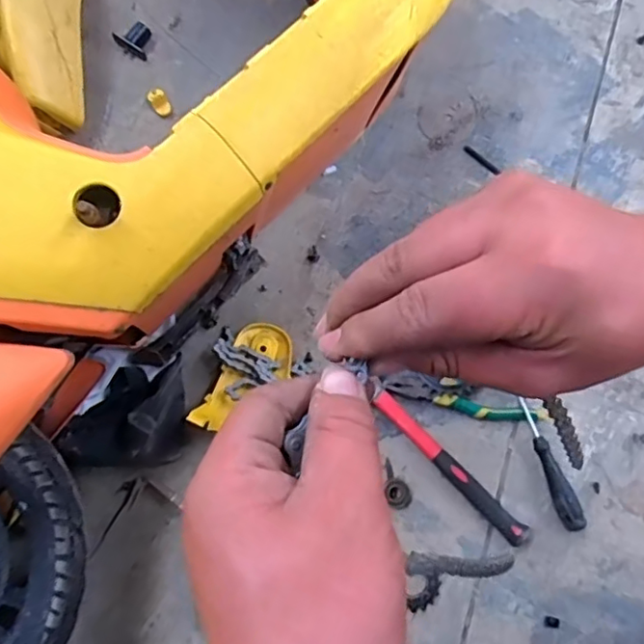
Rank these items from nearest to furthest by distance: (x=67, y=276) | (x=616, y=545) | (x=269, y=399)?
(x=269, y=399) → (x=67, y=276) → (x=616, y=545)

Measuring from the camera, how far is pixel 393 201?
2.743 ft

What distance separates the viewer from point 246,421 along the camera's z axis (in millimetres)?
214

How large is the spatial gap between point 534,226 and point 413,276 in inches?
1.73

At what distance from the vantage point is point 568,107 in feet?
2.83

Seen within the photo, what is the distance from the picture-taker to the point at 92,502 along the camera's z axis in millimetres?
723

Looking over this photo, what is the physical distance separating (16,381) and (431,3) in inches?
21.83

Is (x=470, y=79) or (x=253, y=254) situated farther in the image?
(x=470, y=79)

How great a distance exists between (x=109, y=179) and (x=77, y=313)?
127 mm

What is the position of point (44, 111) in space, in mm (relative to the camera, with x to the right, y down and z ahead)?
(-378, -287, 819)

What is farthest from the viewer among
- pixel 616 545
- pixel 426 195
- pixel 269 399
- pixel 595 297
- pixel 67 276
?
pixel 426 195

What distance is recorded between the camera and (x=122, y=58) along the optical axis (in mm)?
901

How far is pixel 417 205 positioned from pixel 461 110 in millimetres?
159

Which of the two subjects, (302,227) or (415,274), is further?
(302,227)

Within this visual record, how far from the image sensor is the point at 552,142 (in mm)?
857

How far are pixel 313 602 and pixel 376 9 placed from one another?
585mm

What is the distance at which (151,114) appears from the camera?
34.78 inches

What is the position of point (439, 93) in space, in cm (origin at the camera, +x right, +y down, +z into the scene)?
(16.9, -32.8, 86.5)

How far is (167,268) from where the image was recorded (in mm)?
574

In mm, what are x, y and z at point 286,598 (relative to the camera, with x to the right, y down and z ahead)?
(-10, 80, 173)

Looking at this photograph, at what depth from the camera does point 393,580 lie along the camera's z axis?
0.18m

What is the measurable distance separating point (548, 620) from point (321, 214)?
1.891ft

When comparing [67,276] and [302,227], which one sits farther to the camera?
[302,227]
